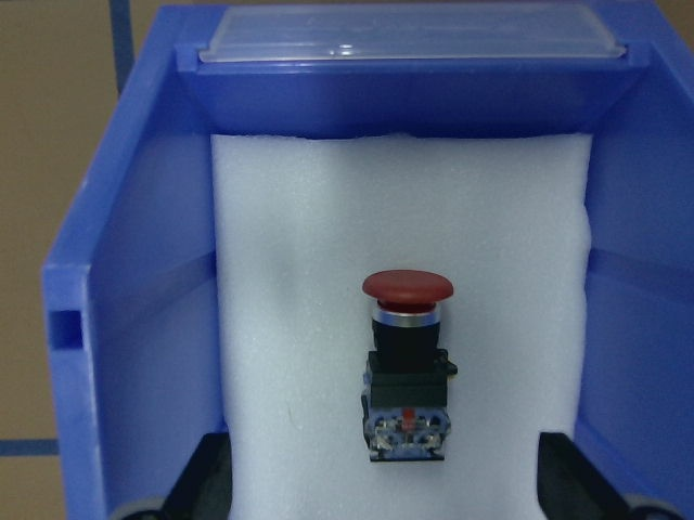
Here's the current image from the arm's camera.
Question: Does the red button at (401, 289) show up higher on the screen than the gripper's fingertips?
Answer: yes

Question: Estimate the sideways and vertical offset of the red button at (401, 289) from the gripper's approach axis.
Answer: right by 9 millimeters, up by 41 millimeters

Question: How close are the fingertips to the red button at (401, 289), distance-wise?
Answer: 64 millimeters

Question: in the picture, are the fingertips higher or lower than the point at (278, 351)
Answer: lower

